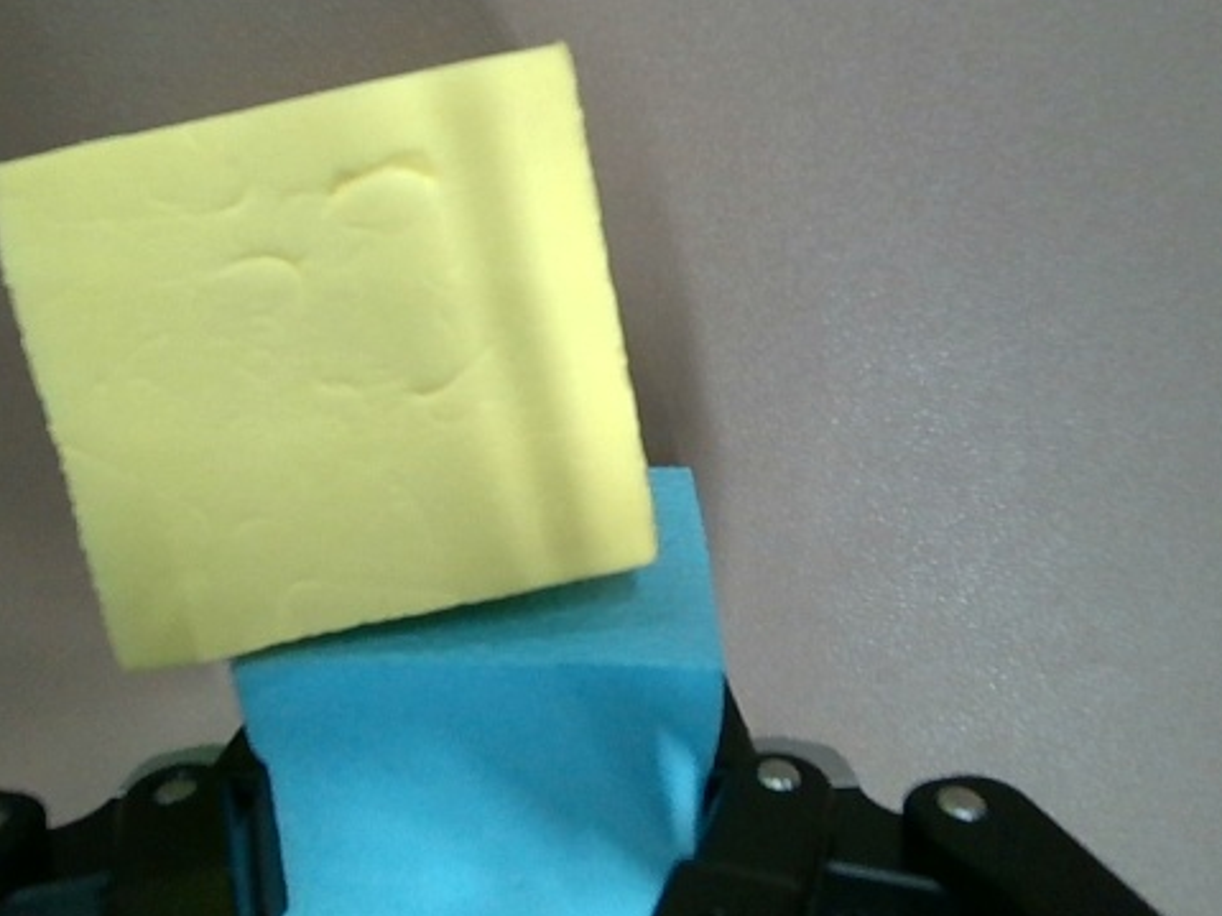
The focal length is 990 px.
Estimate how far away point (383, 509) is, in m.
0.105
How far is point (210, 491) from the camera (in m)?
0.104
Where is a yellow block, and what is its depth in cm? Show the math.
Location: (320, 320)
Opposite edges: (50, 422), (614, 301)
Size in pixels = √((614 - 50)² + (422 - 301)²) = 577 px
Physical size ≈ 6.0 cm
Depth = focal length · physical size / size in pixels = 990 · 6.0 / 577 = 10.3 cm
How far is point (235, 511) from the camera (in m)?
0.105
